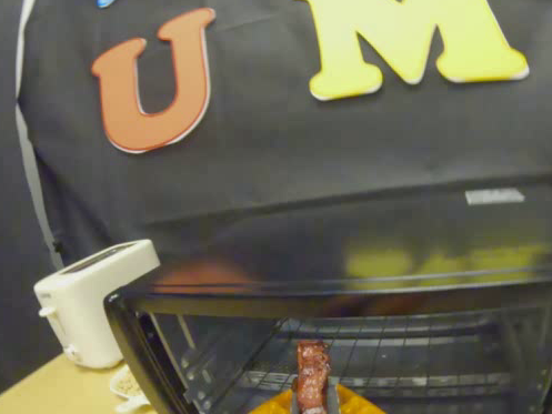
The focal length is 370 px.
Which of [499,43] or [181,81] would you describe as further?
[181,81]

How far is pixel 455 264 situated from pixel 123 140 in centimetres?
66.2

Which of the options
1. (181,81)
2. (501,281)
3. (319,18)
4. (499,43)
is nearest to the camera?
(501,281)

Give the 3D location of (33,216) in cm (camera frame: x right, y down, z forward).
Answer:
(-50.9, 0.3, 62.1)

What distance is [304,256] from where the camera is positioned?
8.74 inches

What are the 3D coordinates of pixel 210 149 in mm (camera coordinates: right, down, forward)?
(-114, -116, 609)

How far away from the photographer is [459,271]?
0.146 metres

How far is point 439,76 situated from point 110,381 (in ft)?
2.330

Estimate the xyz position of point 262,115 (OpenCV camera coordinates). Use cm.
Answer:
(-2.4, -17.5, 58.4)

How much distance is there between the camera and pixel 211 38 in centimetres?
58.8

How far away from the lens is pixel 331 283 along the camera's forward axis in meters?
0.167

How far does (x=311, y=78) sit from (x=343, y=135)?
126mm

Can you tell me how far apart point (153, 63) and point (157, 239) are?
39.4cm

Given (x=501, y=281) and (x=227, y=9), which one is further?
(x=227, y=9)

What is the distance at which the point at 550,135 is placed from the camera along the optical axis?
0.414 metres

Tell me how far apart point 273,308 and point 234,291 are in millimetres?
27

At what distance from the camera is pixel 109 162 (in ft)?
2.201

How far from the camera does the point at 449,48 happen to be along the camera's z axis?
0.463 m

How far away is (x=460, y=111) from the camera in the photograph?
1.545 feet

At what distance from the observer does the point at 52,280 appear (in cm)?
47.0

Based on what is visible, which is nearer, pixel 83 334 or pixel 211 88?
pixel 83 334

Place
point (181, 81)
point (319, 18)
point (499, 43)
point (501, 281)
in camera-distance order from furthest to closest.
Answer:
point (181, 81) > point (319, 18) > point (499, 43) > point (501, 281)

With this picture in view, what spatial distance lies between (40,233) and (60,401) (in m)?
0.390
